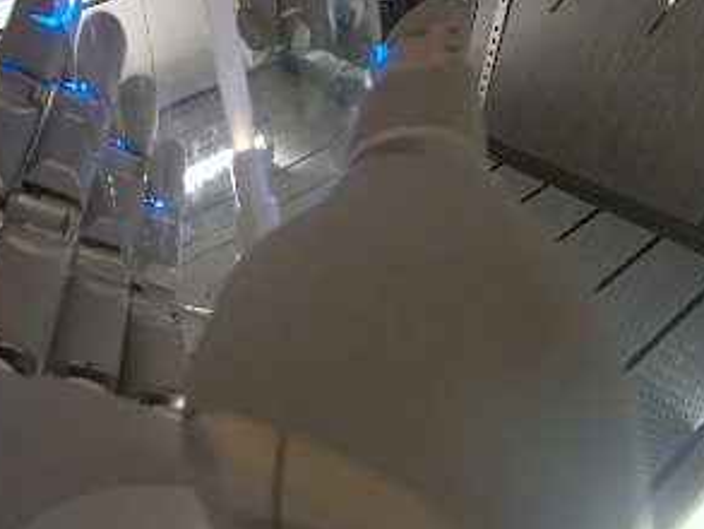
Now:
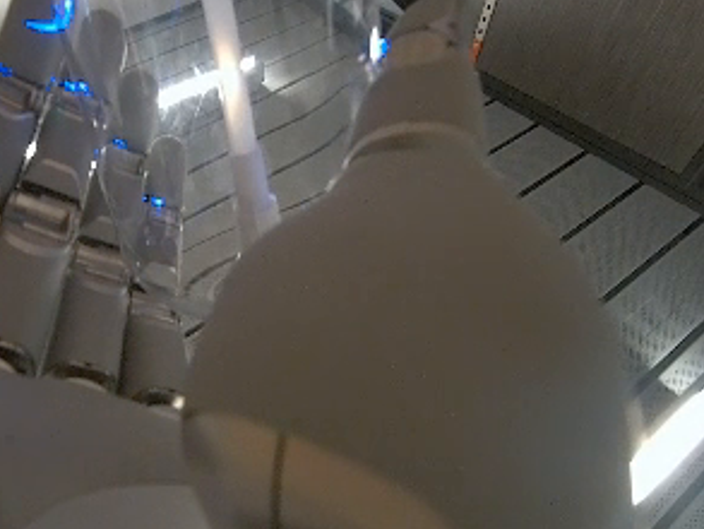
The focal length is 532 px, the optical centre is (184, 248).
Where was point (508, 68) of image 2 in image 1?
[511, 132]
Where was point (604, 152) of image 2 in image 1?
[616, 208]
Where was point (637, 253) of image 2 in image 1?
[665, 309]
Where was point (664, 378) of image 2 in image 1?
out of view
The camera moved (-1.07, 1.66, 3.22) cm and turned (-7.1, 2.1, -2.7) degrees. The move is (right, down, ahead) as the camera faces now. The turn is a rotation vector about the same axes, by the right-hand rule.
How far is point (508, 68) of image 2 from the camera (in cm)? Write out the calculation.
Match in image 1: (511, 132)
Lens distortion: small, but non-square pixels can throw off triangulation
Depth ≈ 208.6 cm
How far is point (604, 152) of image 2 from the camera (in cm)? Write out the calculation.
Match in image 1: (616, 208)
Lens distortion: small, but non-square pixels can throw off triangulation
Depth ≈ 188.1 cm
